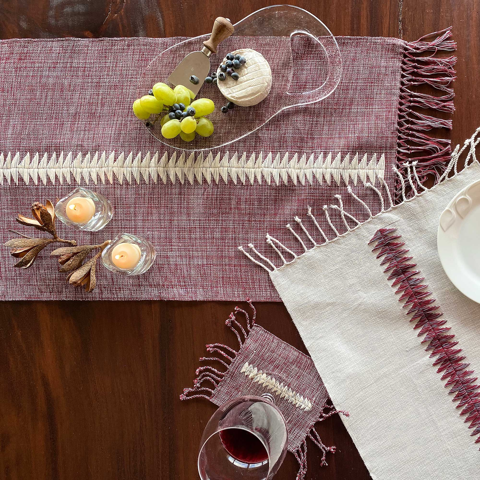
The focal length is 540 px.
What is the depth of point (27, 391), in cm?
78.3
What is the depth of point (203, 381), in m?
0.77
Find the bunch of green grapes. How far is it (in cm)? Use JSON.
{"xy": [177, 111], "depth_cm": 71.7}
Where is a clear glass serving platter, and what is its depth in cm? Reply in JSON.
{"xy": [279, 60], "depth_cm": 74.9}
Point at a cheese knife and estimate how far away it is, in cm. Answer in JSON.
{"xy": [201, 58], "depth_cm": 74.2}
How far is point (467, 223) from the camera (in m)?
0.72
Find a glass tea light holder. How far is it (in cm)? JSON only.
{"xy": [84, 210], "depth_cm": 72.1}
